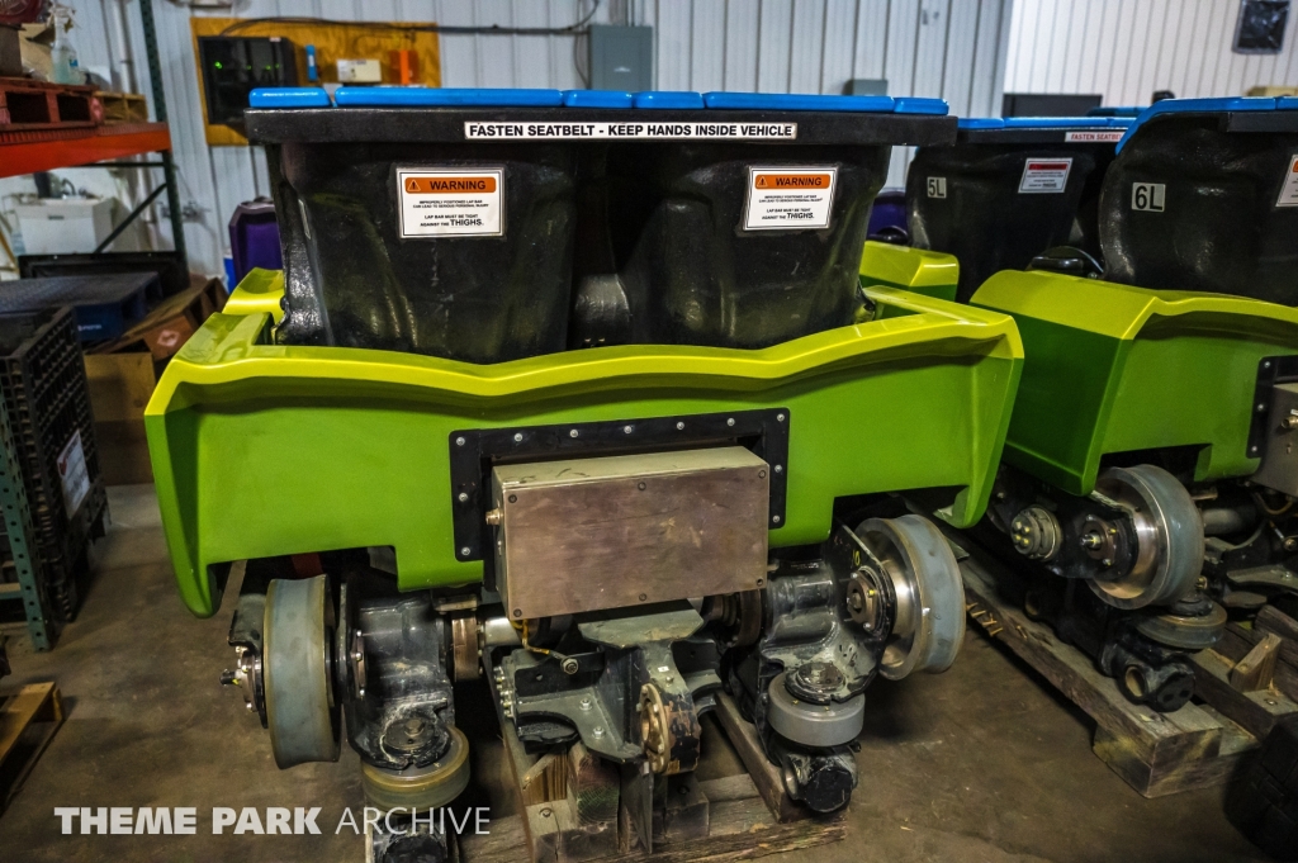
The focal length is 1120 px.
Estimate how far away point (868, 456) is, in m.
1.81
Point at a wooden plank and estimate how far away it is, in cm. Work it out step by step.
Location: (1100, 700)
Edges: (961, 573), (1218, 783)
Apparent size = √((1218 − 961)² + (783 − 573)²) = 332 px
Actual size ≈ 65.3 cm
Depth = focal length × actual size / apparent size = 1120 × 65.3 / 332 = 220.3 cm
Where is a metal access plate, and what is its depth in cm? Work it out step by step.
Location: (630, 530)
Edges: (497, 545), (764, 511)
Apparent size = √((764 − 497)² + (545 − 511)²) = 269 px
Actual size ≈ 39.7 cm
Depth = focal length × actual size / apparent size = 1120 × 39.7 / 269 = 165.3 cm
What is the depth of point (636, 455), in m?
1.72
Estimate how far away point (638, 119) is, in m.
1.60
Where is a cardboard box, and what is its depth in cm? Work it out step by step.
Location: (171, 322)
Edges: (96, 354), (224, 289)
Apparent size = √((224 − 96)² + (354 − 289)²) = 144 px
Actual size ≈ 44.8 cm
Depth = focal length × actual size / apparent size = 1120 × 44.8 / 144 = 348.4 cm
